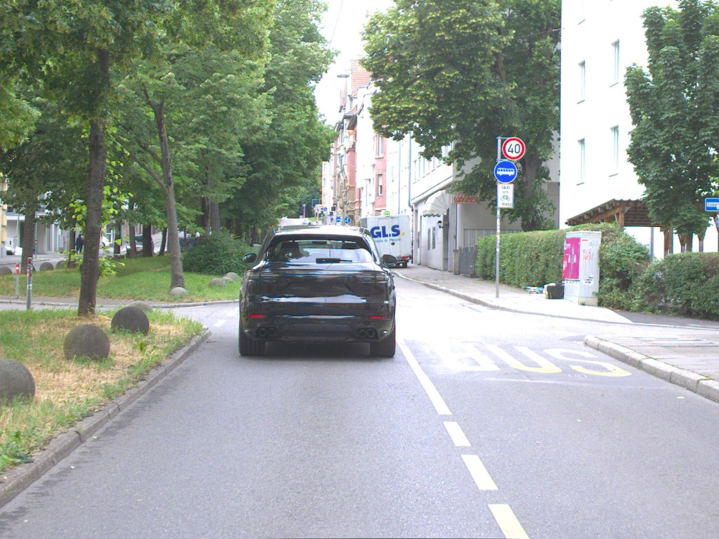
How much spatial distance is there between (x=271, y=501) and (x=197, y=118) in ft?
104

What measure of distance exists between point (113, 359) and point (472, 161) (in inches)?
1802

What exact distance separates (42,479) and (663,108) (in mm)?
29185

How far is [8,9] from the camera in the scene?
54.7 ft

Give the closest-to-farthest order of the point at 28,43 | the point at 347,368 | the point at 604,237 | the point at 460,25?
the point at 347,368, the point at 28,43, the point at 604,237, the point at 460,25

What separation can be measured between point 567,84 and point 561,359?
4523 cm

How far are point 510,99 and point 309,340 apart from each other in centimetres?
4214

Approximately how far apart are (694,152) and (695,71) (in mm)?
1905

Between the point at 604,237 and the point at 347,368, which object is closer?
the point at 347,368

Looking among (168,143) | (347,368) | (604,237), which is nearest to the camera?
(347,368)

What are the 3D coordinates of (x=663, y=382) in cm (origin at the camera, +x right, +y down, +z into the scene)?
(356, 131, 1797)

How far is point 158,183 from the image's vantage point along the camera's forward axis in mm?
46363

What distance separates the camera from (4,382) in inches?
484

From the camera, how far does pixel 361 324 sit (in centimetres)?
1832

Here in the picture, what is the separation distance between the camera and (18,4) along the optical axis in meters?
16.9

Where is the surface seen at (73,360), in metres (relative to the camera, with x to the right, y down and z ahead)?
(-2.99, 0.94, 16.16)

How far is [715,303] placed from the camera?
3517cm

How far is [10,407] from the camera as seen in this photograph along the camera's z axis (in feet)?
38.5

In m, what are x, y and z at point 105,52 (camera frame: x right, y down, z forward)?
(-3.09, -2.63, 18.82)

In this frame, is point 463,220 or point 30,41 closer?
point 30,41

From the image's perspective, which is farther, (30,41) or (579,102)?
(579,102)

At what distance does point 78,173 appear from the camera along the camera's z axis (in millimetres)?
45199

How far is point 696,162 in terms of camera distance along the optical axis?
36.2m
